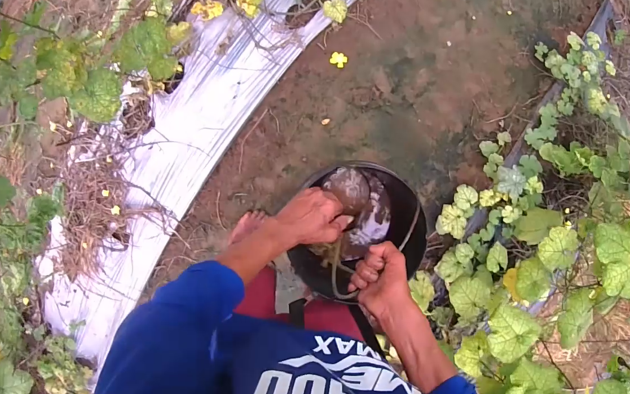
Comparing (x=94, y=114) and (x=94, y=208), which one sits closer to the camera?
(x=94, y=114)

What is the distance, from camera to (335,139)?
4.114 ft

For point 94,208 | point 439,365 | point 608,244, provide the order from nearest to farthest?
point 439,365 → point 608,244 → point 94,208

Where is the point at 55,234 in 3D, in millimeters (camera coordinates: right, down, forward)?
(-1062, 135, 1111)

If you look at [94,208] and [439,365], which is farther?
[94,208]

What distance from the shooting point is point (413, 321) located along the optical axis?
44.8 cm

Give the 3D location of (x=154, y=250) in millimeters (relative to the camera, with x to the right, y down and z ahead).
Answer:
(-595, 188, 1169)

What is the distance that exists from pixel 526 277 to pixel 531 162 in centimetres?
43.8

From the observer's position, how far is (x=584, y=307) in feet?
2.247

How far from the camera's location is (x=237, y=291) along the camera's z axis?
44.2 cm

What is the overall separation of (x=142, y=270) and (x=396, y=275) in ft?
3.456

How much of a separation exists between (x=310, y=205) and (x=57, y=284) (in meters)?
1.270

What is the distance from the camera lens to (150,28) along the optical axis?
69.8 centimetres

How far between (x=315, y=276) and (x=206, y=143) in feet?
1.996

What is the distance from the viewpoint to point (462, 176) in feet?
4.010

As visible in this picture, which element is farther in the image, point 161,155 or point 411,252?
point 161,155

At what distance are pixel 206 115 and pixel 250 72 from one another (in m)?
0.201

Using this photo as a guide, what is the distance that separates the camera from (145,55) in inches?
28.13

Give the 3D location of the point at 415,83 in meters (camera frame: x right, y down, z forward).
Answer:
(0.366, -0.424, 1.199)

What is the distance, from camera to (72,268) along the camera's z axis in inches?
43.94

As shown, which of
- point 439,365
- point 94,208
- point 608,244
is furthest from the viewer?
point 94,208

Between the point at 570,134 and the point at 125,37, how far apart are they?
1.553 meters

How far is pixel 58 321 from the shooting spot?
1138 millimetres
